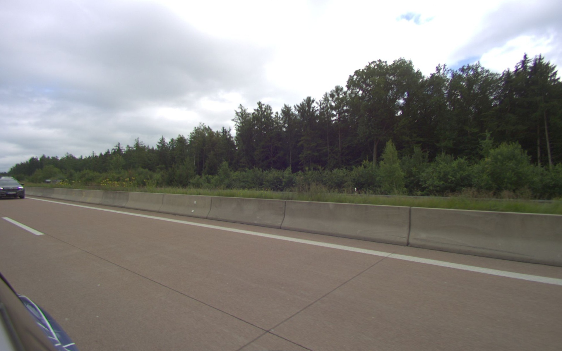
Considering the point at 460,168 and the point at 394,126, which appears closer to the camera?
the point at 460,168

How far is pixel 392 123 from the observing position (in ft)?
224

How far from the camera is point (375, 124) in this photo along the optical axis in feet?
198

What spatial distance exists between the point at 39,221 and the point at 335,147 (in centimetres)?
7086

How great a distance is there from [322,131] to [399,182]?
1659 inches

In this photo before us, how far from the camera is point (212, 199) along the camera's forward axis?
10774 mm

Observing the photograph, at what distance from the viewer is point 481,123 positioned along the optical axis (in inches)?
2343

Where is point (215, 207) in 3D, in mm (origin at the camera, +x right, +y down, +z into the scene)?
(-2219, 1172, 10651)

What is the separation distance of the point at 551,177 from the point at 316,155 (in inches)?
1840

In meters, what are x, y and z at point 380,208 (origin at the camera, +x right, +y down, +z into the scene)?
(2.42, 0.77, 6.80)

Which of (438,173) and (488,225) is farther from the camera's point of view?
(438,173)

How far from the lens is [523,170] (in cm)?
3005

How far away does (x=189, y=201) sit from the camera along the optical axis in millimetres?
11721

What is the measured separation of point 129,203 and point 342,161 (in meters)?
67.6

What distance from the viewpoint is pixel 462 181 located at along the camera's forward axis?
3658 centimetres

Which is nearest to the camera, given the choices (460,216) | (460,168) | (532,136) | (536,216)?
(536,216)

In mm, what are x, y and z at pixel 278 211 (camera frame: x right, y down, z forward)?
(54, 1090, 8744)

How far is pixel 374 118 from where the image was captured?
204 ft

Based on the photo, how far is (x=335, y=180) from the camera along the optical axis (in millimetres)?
49437

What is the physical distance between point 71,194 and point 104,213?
1071cm

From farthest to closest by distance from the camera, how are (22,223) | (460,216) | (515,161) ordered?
1. (515,161)
2. (22,223)
3. (460,216)

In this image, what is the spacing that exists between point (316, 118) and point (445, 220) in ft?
243
